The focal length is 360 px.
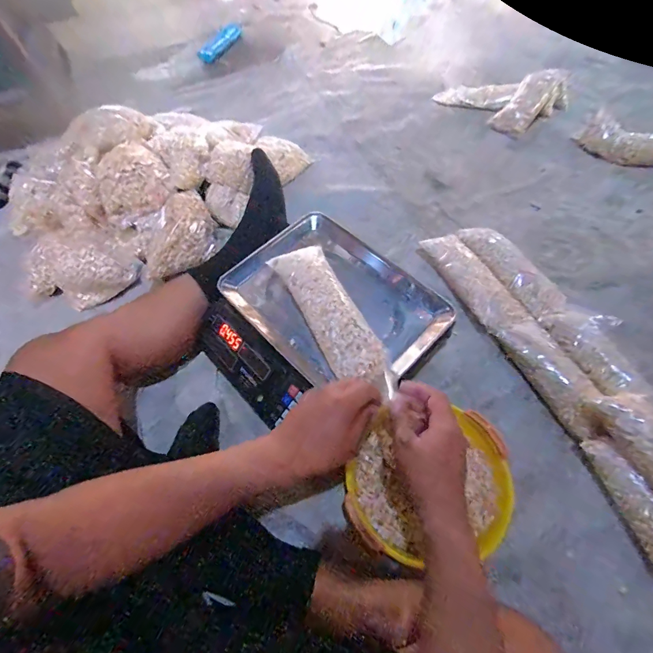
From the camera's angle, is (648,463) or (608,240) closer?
(648,463)

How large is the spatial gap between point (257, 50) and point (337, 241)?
38.17 inches

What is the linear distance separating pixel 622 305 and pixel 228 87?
46.00 inches

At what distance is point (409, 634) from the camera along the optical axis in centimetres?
35.5

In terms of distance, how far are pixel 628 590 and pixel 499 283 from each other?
47.6 cm

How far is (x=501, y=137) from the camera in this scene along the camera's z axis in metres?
0.91

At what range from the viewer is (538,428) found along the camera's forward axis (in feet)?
1.94

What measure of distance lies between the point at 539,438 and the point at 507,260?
0.32 meters

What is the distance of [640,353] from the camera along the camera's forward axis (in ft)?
2.06

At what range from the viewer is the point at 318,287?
0.53 m

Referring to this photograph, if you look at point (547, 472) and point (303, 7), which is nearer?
point (547, 472)

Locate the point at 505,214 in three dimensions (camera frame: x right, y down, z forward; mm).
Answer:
(407, -256, 820)

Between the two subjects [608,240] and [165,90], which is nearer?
[608,240]

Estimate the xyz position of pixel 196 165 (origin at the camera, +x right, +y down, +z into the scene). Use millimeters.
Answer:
(-275, -341, 763)

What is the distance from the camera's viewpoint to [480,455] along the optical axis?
0.50 metres

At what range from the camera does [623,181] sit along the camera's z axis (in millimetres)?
827

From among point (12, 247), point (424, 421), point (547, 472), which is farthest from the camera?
point (12, 247)

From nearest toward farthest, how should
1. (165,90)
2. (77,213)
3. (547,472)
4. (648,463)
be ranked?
(648,463), (547,472), (77,213), (165,90)

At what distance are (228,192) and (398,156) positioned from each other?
44.5cm

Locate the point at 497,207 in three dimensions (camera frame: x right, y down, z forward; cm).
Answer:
(39.5, -27.5, 83.1)

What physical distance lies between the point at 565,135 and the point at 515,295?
551mm

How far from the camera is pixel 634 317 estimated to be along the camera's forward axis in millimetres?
658

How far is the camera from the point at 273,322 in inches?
23.25
